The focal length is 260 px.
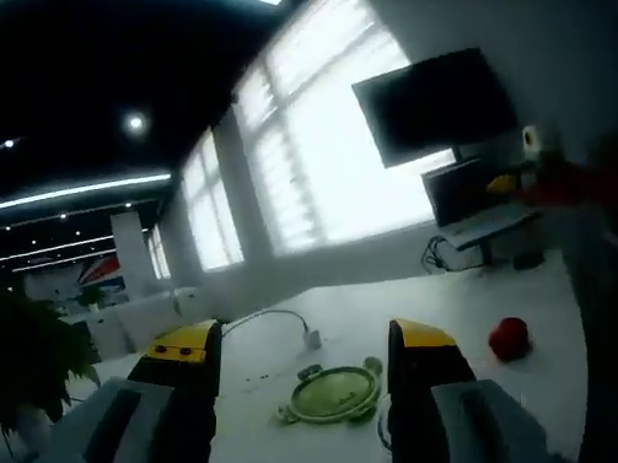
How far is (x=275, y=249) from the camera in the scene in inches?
94.47

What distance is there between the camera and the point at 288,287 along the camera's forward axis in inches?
93.61

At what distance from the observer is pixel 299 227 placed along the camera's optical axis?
2.098m

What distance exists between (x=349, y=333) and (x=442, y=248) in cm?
72.8

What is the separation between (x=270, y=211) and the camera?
233.7 cm

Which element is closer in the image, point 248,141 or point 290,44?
point 290,44

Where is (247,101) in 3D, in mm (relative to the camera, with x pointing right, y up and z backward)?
(-601, 1289, -2297)

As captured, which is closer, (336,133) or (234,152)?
(336,133)

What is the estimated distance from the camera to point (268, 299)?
8.736 feet

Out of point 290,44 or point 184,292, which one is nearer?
point 290,44

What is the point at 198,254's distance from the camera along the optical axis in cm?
407.3

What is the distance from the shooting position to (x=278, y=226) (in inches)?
90.43

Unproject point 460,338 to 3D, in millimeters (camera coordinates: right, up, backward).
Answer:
(295, -211, -412)

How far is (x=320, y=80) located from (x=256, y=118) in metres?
0.841

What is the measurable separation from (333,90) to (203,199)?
2.641 meters

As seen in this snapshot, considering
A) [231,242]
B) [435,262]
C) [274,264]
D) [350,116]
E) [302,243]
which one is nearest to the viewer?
[435,262]

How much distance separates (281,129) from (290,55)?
0.645 m

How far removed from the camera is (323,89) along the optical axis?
163.1 centimetres

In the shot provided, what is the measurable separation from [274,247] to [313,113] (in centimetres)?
125.2

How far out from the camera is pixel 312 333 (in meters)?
0.610

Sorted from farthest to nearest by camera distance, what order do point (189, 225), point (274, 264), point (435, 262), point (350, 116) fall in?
1. point (189, 225)
2. point (274, 264)
3. point (350, 116)
4. point (435, 262)

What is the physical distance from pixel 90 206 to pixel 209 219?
2559mm

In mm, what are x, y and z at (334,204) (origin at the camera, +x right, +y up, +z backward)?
(179, 187, -1790)
